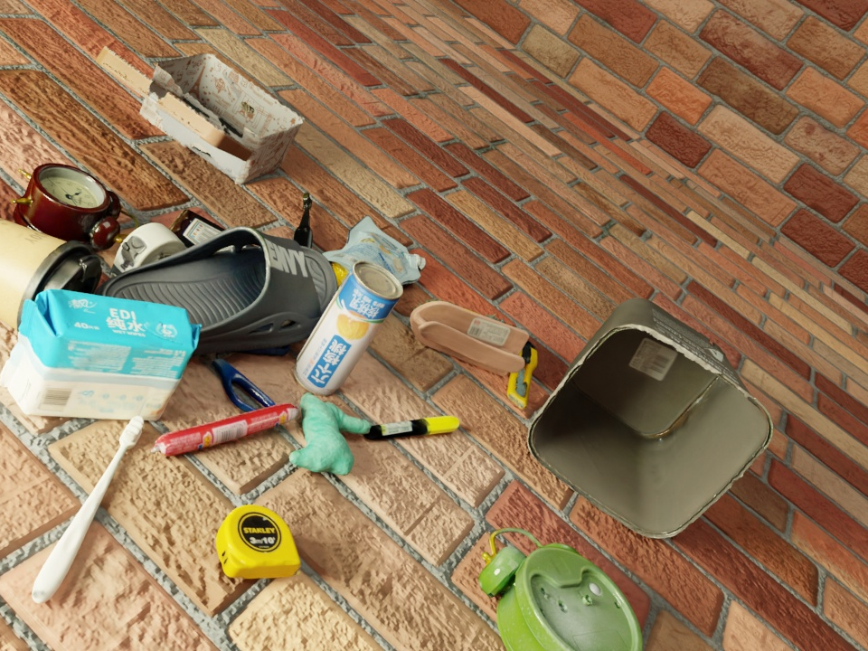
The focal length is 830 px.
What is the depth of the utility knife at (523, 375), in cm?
103.6
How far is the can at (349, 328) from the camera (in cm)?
80.0
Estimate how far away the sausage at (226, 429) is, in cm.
70.6
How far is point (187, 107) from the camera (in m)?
0.989
